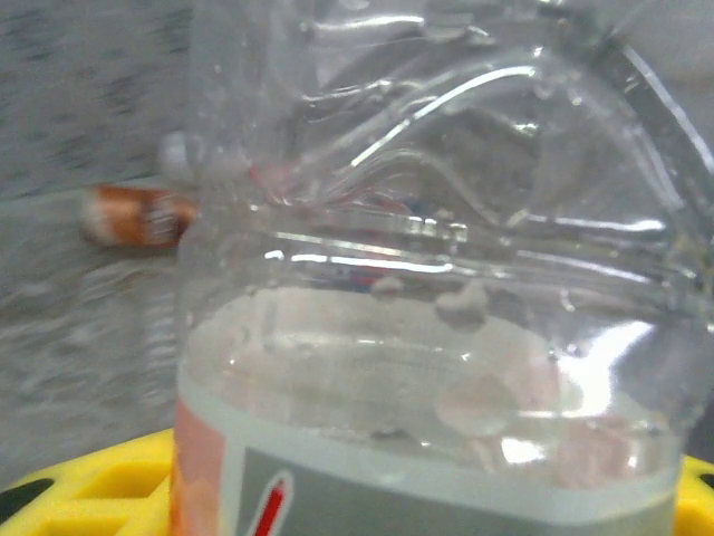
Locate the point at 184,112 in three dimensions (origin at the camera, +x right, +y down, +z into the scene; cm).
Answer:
(-19.8, -17.4, 48.5)

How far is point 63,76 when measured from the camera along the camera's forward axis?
0.40 meters

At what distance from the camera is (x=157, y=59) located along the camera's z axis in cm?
42.4

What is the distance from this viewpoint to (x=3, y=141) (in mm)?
419

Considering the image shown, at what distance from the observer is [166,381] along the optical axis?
398 mm

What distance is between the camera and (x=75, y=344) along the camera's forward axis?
0.39 meters

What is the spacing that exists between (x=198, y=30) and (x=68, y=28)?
0.352 ft

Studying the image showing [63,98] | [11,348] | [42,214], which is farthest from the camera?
[42,214]

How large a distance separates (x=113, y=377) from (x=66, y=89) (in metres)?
0.27

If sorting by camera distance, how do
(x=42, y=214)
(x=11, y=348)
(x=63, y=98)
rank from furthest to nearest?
1. (x=42, y=214)
2. (x=63, y=98)
3. (x=11, y=348)

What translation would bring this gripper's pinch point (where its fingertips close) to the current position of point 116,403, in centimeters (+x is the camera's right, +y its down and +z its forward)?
(-21.5, 8.2, 28.3)

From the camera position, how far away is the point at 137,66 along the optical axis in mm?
420

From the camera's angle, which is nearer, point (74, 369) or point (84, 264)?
point (74, 369)

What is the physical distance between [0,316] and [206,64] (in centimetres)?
30.6

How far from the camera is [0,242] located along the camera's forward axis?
1.397ft

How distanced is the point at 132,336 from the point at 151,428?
8.9 centimetres

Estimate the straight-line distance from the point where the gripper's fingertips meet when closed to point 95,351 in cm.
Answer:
39.1

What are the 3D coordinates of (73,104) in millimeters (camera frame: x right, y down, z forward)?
(-282, -160, 422)

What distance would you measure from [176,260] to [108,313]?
8.4cm

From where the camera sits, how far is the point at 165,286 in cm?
44.6

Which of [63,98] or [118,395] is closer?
[118,395]

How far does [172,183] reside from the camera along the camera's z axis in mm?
500

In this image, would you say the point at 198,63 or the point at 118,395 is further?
the point at 198,63

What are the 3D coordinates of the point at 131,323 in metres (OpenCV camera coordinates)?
(-0.222, 0.052, 0.417)

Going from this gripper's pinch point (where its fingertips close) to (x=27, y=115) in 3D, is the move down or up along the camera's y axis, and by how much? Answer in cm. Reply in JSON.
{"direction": "up", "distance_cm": 18.0}

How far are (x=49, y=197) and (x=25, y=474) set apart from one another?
0.927 ft
